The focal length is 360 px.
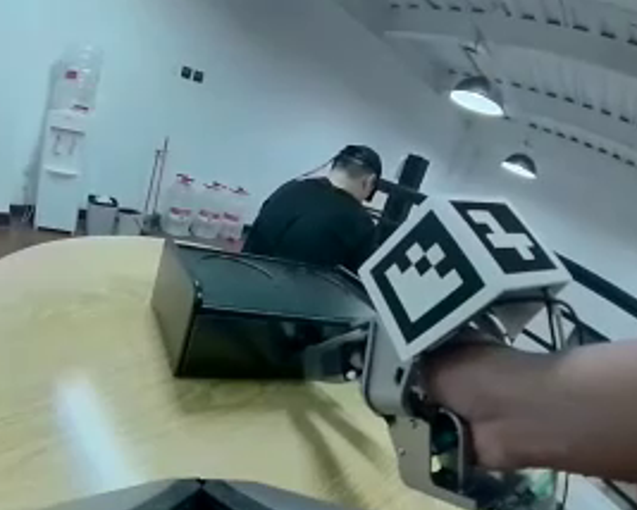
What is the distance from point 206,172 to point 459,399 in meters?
3.260

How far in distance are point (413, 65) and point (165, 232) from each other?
3.848 metres

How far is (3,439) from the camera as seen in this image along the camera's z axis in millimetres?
141

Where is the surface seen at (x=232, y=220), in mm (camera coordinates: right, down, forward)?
(-807, -344, 3420)

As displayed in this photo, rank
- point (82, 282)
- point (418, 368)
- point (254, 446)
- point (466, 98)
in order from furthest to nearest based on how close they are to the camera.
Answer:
point (466, 98) → point (82, 282) → point (254, 446) → point (418, 368)

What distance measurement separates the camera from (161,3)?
228.9 cm

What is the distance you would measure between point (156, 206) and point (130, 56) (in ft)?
4.108

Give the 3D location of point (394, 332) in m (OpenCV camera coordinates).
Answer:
(0.041, 0.040, 0.192)

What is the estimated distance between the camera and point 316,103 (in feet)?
12.395

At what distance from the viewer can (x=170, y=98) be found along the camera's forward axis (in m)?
2.648

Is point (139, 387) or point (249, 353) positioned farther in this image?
point (249, 353)

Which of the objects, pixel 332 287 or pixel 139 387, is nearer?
pixel 139 387

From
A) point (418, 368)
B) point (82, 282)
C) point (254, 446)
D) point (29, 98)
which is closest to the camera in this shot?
point (418, 368)

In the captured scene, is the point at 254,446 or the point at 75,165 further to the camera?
the point at 75,165

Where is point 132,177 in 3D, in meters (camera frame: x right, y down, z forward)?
(-1.459, -0.672, 2.638)

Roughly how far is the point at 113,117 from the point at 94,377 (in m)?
2.756

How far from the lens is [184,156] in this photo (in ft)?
9.645

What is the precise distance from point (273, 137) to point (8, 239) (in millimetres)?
2591

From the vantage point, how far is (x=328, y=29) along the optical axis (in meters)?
3.522

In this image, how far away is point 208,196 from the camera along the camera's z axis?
3.133 metres

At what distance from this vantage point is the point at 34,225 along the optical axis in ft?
6.576

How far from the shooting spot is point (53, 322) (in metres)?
0.264

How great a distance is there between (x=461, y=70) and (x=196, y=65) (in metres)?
3.844
